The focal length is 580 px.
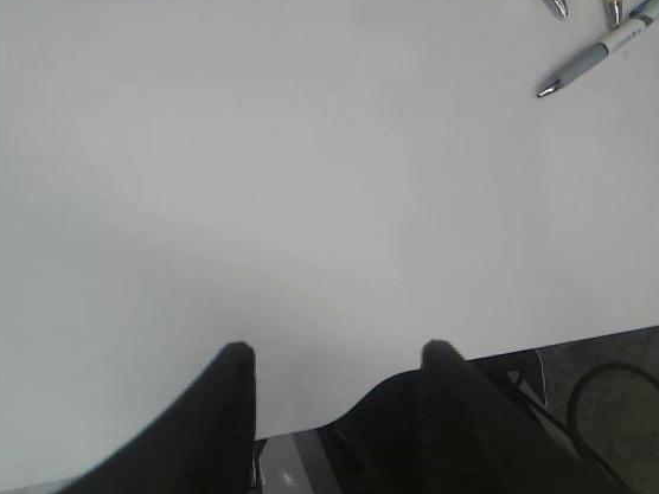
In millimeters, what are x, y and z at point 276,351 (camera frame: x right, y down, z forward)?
(-33, 65, 367)

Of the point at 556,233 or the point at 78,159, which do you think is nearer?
the point at 78,159

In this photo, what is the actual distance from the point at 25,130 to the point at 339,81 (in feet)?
0.614

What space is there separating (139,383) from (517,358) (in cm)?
81.5

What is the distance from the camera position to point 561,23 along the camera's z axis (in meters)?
0.389

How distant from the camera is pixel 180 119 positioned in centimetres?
35.0

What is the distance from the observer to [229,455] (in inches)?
3.80

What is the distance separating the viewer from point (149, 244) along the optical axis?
1.148 ft

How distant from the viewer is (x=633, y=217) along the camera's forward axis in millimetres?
405

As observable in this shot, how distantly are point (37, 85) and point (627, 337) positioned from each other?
1377 mm

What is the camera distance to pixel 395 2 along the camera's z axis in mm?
369

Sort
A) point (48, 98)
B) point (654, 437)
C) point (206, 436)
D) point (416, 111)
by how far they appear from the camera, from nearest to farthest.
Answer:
point (206, 436) → point (48, 98) → point (416, 111) → point (654, 437)

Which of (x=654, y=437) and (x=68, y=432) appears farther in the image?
(x=654, y=437)

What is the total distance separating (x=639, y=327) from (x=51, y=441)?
1.269 feet

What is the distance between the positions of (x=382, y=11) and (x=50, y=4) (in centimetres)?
19.7

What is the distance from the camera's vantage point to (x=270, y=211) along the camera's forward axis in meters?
0.362

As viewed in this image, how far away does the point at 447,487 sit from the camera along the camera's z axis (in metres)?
0.101

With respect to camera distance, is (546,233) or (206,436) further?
(546,233)

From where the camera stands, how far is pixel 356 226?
1.219 feet

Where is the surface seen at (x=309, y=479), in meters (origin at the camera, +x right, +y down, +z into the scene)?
(-0.029, 0.347, 0.886)

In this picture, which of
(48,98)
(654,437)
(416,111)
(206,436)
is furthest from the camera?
(654,437)

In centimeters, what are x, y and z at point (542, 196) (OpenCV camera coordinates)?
(14.3, -3.4, 39.2)
